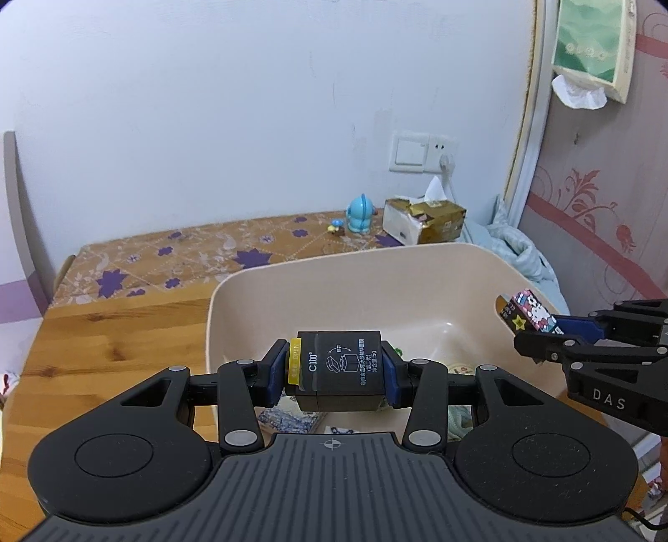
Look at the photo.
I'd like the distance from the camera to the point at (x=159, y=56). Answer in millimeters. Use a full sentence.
From the viewpoint of this photo, the point at (x=159, y=56) is 370 mm away.
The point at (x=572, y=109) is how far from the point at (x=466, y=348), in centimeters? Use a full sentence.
The distance separating the point at (x=466, y=348) and the point at (x=572, y=109) is roughly 66.8 cm.
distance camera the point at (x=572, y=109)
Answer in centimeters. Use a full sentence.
The estimated depth of the point at (x=572, y=109) from the camera is 51.0 cm.
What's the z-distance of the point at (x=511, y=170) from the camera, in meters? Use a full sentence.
The z-distance from the camera to the point at (x=511, y=170) is 0.744 m.
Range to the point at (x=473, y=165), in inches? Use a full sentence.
The point at (x=473, y=165) sits 27.5 in from the camera.
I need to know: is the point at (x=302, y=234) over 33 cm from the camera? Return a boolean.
true
